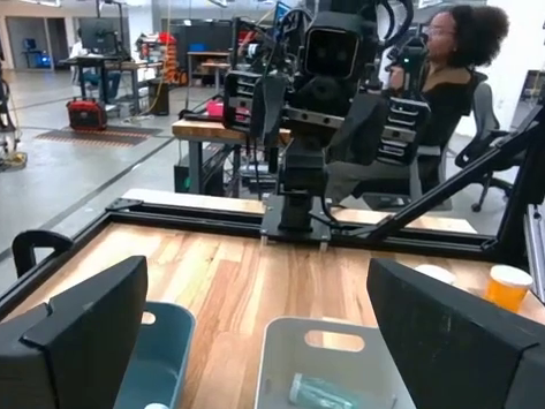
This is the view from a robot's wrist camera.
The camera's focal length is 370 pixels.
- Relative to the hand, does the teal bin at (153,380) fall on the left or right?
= left
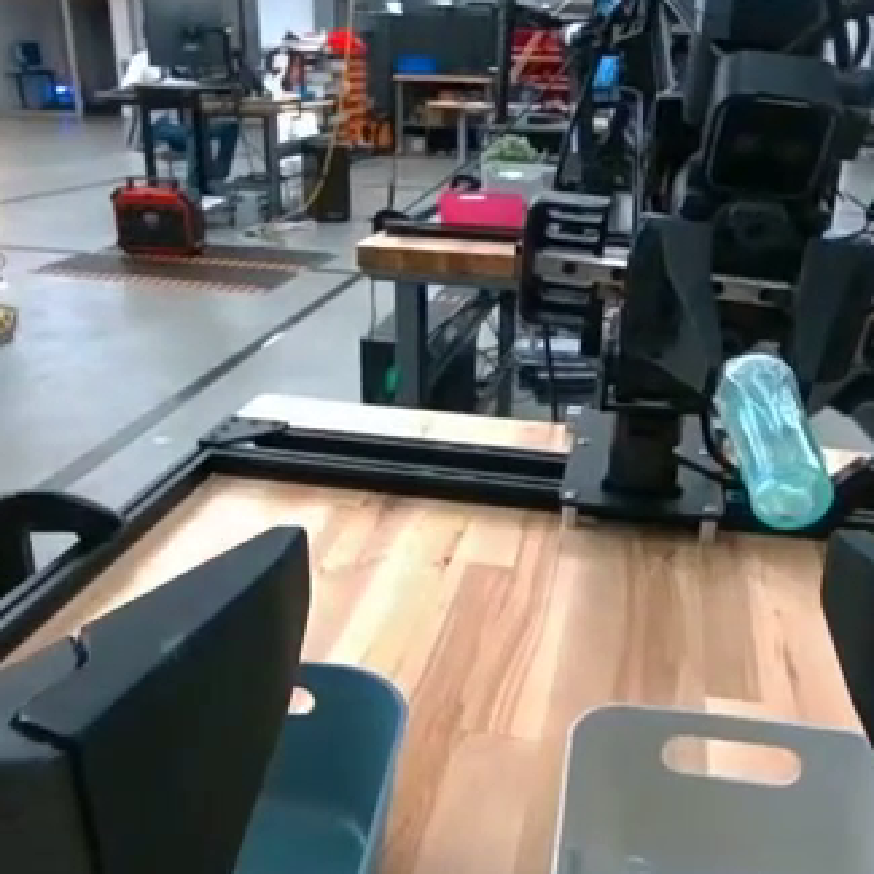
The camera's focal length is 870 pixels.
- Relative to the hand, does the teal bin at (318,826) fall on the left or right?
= left
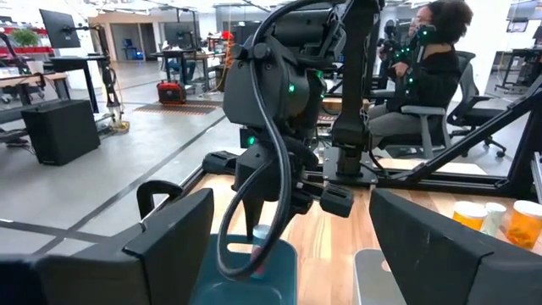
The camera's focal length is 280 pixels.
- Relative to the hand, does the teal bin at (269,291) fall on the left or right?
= left
